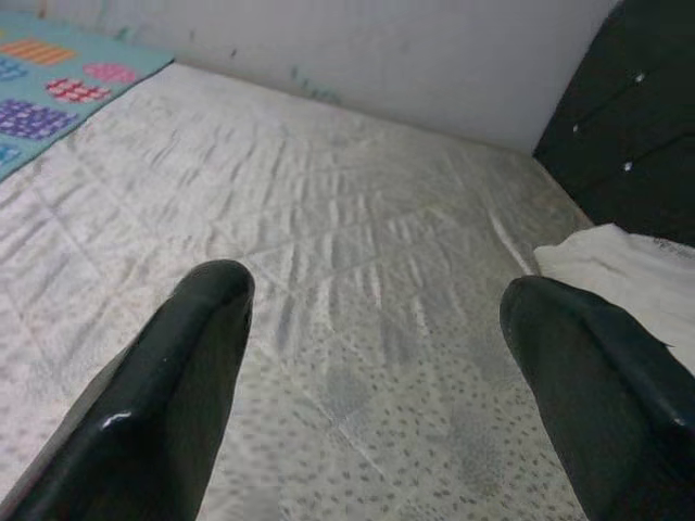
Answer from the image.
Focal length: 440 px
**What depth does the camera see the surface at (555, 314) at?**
Somewhere near 8.3 cm.

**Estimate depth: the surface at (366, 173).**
105.5 cm.

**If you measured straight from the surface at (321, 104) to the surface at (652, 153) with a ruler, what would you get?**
Approximately 90.1 cm.

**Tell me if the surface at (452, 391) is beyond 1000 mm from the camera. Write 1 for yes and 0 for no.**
0

